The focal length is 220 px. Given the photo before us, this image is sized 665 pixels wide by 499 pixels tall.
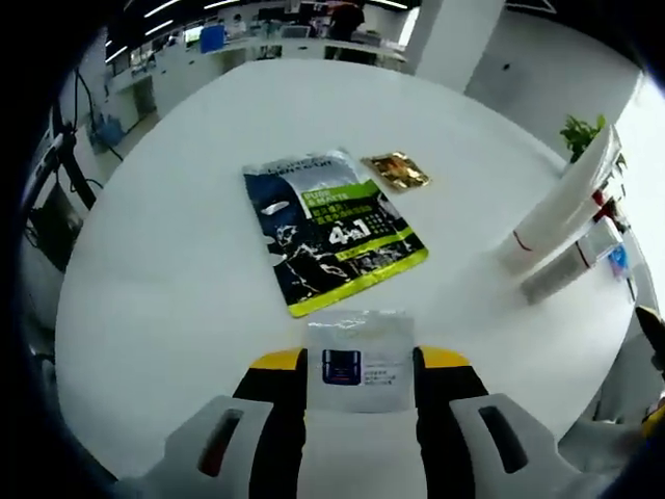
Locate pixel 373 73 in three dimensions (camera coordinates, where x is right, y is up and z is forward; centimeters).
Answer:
(6.8, 61.4, 54.8)

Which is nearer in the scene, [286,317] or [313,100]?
[286,317]

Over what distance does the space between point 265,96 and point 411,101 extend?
1.082ft

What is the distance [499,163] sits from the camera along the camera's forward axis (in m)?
0.335

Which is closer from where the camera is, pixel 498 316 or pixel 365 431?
pixel 365 431

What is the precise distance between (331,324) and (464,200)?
0.207 m

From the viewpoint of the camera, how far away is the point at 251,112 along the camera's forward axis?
26.0 cm

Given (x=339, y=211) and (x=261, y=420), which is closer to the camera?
(x=261, y=420)

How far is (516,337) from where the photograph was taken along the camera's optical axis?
150 mm

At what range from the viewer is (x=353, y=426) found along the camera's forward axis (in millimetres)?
101

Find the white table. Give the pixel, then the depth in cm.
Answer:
[167,281], 12.0 cm

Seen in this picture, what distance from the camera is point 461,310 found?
0.509 feet

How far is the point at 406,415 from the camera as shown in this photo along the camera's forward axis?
10.9 centimetres

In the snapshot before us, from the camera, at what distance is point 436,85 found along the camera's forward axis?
26.84 inches

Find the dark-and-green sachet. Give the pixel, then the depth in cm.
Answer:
[333, 232], 16.6 cm

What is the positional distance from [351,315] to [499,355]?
12.9cm

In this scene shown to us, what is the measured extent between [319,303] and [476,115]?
0.759 metres

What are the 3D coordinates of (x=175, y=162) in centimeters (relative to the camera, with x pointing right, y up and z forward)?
(-21.6, 11.3, 18.2)

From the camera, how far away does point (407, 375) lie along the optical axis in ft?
0.403
